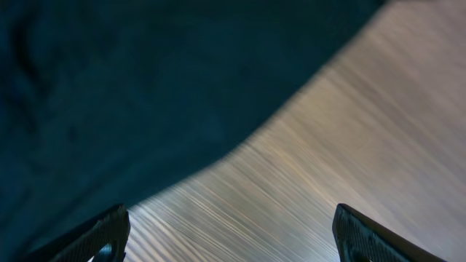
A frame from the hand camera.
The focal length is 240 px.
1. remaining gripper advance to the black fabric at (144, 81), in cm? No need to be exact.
16 cm
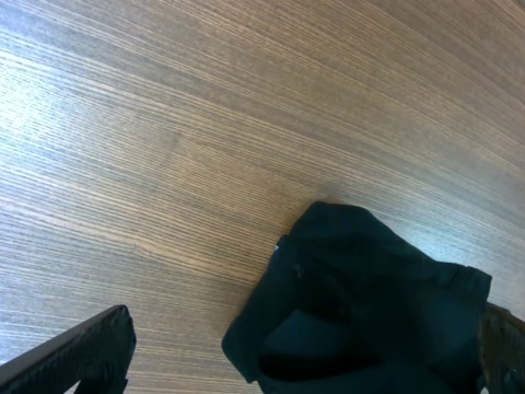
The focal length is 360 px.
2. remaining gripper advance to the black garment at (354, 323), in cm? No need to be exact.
18 cm
